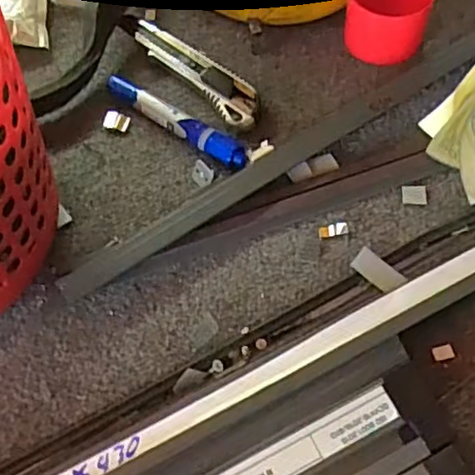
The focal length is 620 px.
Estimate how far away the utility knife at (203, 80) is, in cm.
49.9
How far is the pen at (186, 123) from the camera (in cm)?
47.5
